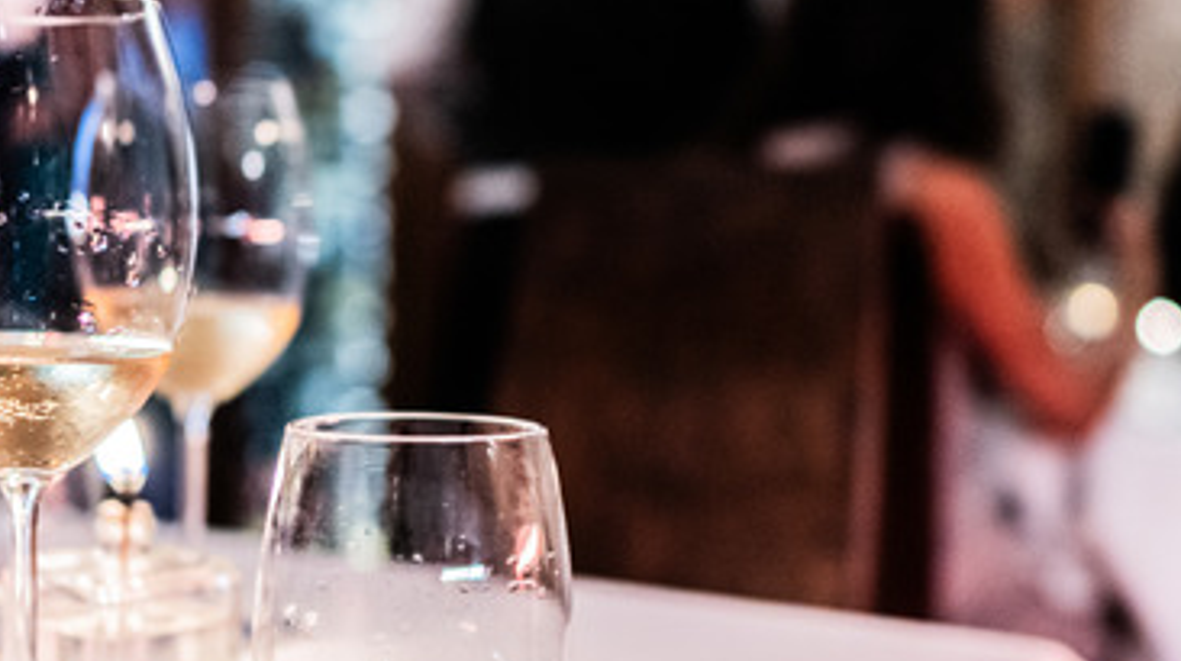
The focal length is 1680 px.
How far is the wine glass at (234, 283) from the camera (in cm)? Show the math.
Opposite edges: (246, 76), (198, 544)
Physical span ~ 24.9 cm
Span in pixels = sqrt((246 - 198)**2 + (544 - 76)**2) = 470 px
Distance = focal length * physical span / span in pixels = 1680 * 24.9 / 470 = 89.0 cm
